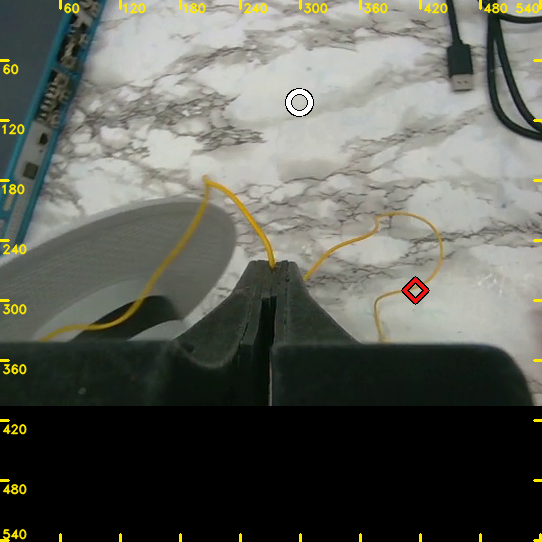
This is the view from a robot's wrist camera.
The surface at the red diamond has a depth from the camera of 32 centimeters.
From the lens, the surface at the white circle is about 39 centimeters away.
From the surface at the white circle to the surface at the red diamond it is 20 centimeters.
